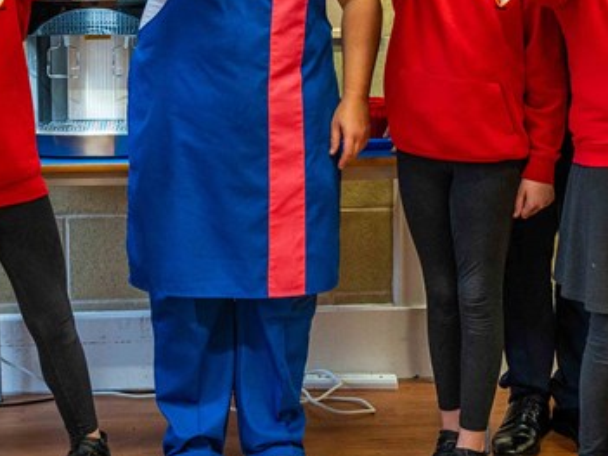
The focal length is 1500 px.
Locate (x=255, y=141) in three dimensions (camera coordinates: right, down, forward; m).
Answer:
(-0.09, -0.17, 2.94)

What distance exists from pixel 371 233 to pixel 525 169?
111cm

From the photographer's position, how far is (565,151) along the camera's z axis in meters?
3.15

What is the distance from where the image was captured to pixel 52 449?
136 inches

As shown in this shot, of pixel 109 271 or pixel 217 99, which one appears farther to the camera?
pixel 109 271

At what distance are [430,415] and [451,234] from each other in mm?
807

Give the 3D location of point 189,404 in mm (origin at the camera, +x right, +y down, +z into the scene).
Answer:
(-235, 365, 3128)

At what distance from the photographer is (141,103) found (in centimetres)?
297

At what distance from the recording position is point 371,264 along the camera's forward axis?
13.2 feet

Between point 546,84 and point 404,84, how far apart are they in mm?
279

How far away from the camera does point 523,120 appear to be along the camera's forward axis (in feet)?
9.61

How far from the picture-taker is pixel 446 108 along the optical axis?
2889 mm

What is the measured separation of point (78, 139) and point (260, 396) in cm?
70

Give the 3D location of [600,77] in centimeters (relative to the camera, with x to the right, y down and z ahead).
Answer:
(54, -28, 272)

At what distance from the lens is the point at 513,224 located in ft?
10.3

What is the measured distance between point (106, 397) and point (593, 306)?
5.07ft

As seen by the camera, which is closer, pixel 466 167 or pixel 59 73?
pixel 466 167

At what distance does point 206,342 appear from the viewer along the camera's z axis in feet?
10.2

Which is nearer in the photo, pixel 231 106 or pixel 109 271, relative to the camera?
pixel 231 106

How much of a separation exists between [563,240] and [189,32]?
82 cm

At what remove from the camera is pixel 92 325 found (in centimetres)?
394
